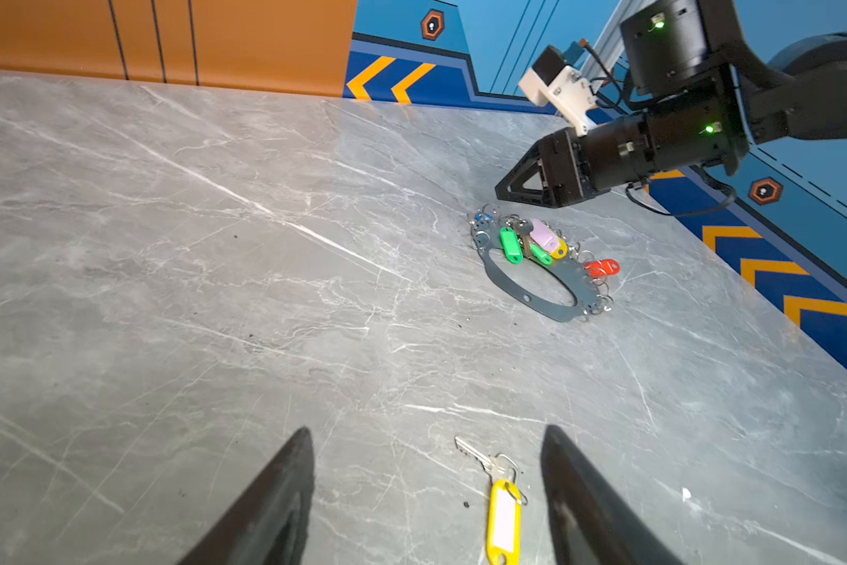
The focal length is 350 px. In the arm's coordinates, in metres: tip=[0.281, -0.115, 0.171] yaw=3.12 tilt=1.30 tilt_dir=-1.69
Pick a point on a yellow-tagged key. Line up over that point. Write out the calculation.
Yellow-tagged key: at (505, 495)
Going straight down, the gripper lands at: (330, 553)
Error right in the image: about 0.115 m
Error up in the image: about 0.033 m
Image right, in the arm's axes = (cos(yaw), sin(yaw)) = (cos(3.12), sin(3.12)) = (-1.000, 0.022)
Image up, in the arm's axes = (-sin(yaw), cos(yaw)) = (-0.022, -1.000)
Move = error right * image right + error up * image up = 0.115 * (-1.000, 0.022) + 0.033 * (-0.022, -1.000) = (-0.116, -0.030) m
Target = tip + move = (0.281, -0.115) + (-0.116, -0.030) = (0.165, -0.145) m
Length of the move = sqrt((-0.116)^2 + (-0.030)^2) = 0.120 m
Already lined up (within 0.02 m)? 0.120 >= 0.02, so no
